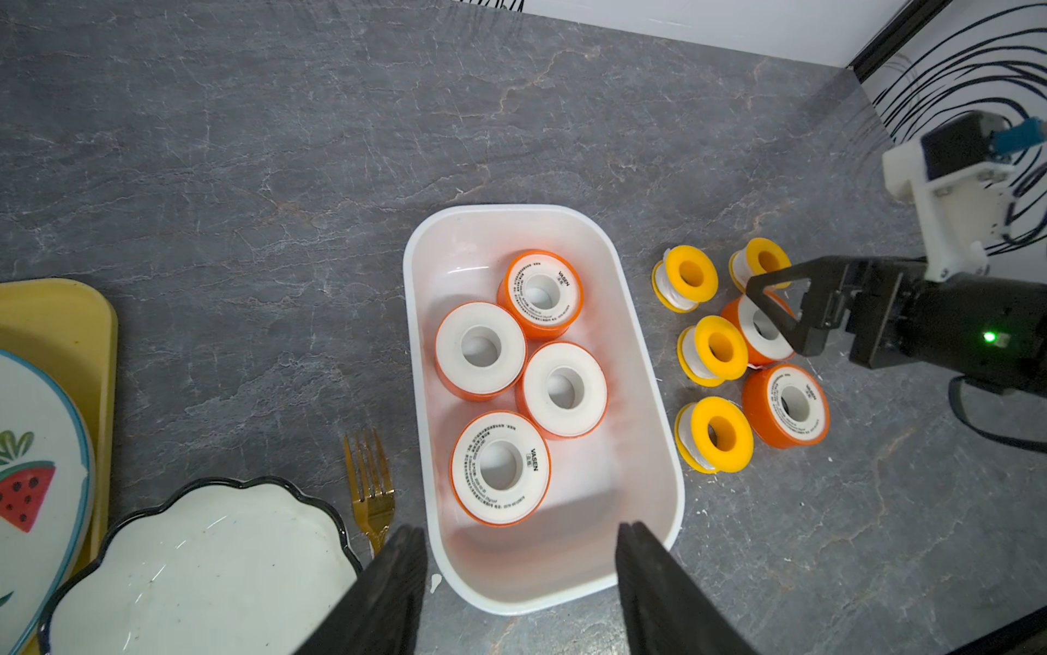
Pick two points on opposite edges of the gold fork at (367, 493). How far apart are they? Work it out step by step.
Real size ≈ 2.7 cm
Edges: (351, 496), (393, 489)
Size in pixels = √((393 - 351)² + (496 - 489)²) = 43 px
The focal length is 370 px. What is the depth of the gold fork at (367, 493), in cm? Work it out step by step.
Depth = focal length × real size / size in pixels = 370 × 2.7 / 43 = 23.2 cm
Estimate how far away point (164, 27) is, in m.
0.337
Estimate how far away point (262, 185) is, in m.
0.310
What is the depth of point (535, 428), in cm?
26.7
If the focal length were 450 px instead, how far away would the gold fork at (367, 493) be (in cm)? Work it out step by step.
Depth = focal length × real size / size in pixels = 450 × 2.7 / 43 = 28.3 cm
